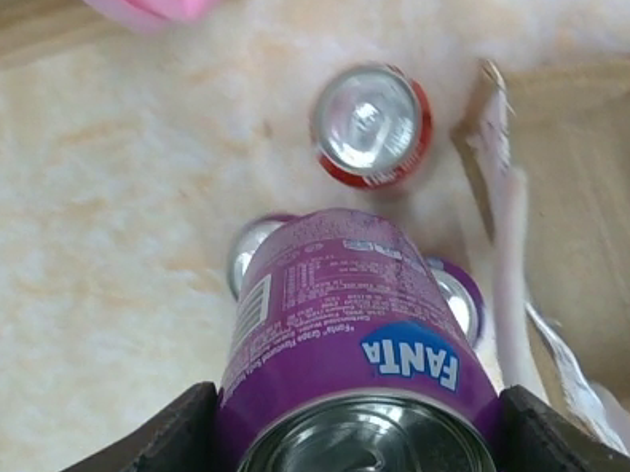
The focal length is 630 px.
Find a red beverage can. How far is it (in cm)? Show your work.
Pixel: (374, 114)
Endpoints: (372, 64), (372, 188)
Apparent size = 188 - 64 = 124 px
Actual size ≈ 6.2 cm
Distance from the camera = focal length · actual size / apparent size = 630 · 6.2 / 124 = 31.5 cm
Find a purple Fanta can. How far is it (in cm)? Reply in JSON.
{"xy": [359, 415], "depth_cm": 11.6}
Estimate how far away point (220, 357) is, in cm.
46.0
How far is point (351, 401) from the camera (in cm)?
11.4
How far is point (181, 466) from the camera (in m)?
0.110
